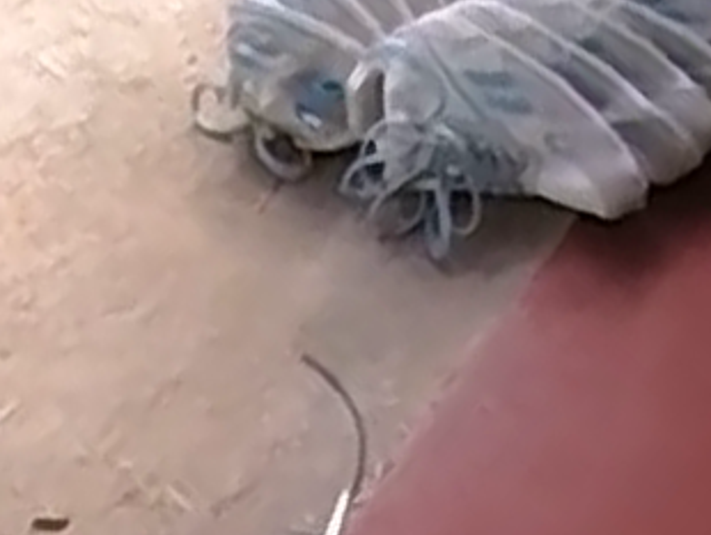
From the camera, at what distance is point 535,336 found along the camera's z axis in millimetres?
1178

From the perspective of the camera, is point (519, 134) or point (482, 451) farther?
point (519, 134)

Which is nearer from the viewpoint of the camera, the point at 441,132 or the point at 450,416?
the point at 450,416

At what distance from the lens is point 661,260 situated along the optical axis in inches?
49.07

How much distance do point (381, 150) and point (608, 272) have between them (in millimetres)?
184

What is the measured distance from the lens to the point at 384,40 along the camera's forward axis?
4.183 ft

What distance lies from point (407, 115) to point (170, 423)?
0.285 meters

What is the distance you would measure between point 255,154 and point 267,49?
0.100 metres

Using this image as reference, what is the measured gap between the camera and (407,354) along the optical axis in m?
1.204

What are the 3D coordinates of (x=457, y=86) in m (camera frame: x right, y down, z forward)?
(0.073, -0.129, 1.223)

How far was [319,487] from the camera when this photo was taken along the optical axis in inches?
43.41

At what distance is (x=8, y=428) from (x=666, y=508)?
0.431m

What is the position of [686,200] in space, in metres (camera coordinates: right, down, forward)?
(0.242, -0.050, 1.285)

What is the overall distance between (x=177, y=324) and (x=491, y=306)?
22.6 cm

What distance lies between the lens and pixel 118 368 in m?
1.192

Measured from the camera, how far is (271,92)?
1.308 m

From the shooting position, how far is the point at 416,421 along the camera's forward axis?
44.99 inches

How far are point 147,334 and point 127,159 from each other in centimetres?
21.4

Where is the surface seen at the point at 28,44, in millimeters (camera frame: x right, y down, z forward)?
(-291, -198, 1498)

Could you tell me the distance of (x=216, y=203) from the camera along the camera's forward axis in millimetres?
1321
